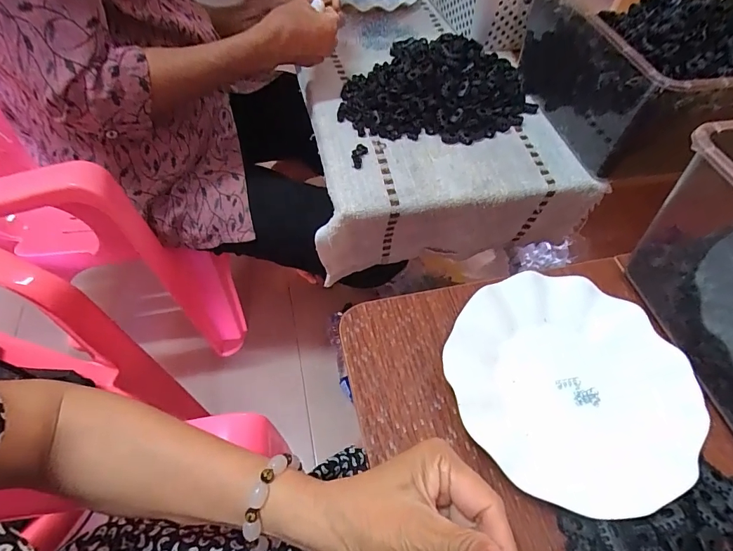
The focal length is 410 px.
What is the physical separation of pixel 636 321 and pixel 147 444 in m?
0.39

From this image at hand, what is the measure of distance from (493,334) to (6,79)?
1.955 ft

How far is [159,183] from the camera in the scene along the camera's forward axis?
55.4cm

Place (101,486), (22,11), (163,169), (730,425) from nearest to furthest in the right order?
(101,486) < (730,425) < (22,11) < (163,169)

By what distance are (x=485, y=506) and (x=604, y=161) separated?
17.33 inches

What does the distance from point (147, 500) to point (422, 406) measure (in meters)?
0.20

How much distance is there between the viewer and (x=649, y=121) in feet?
1.45

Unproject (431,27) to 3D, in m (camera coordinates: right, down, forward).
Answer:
(0.108, -0.412, 0.676)

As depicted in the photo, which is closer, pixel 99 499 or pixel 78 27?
pixel 99 499

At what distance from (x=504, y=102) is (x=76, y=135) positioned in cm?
55.5

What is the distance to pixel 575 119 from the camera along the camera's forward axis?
552mm

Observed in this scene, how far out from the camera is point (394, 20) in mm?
675

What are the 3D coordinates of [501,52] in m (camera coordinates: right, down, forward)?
(0.211, -0.349, 0.637)

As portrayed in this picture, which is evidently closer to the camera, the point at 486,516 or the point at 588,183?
the point at 486,516

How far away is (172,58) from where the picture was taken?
455 millimetres

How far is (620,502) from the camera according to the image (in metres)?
0.27

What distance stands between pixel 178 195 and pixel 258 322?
1.312 ft

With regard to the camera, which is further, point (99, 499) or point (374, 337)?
point (374, 337)

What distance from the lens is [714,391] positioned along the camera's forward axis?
32.3 centimetres

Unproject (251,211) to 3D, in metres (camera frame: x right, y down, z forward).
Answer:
(-0.163, -0.090, 0.576)

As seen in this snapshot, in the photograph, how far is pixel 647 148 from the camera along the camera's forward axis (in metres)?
0.48

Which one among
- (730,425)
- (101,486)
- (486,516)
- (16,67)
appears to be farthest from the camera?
(16,67)

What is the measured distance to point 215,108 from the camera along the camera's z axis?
58.1cm
